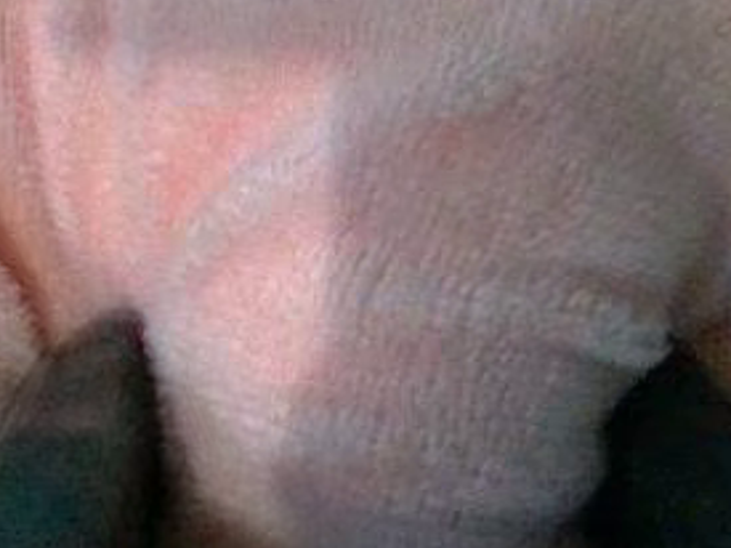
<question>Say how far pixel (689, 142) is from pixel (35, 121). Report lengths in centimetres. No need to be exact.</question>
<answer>5 cm</answer>
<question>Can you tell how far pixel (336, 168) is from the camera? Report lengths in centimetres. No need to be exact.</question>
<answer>7 cm</answer>
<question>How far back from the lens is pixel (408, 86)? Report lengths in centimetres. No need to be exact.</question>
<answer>7 cm</answer>
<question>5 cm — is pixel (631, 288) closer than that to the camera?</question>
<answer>No</answer>
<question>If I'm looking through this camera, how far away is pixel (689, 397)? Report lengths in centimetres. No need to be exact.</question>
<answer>8 cm</answer>
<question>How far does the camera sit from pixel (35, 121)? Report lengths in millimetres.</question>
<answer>91 mm</answer>
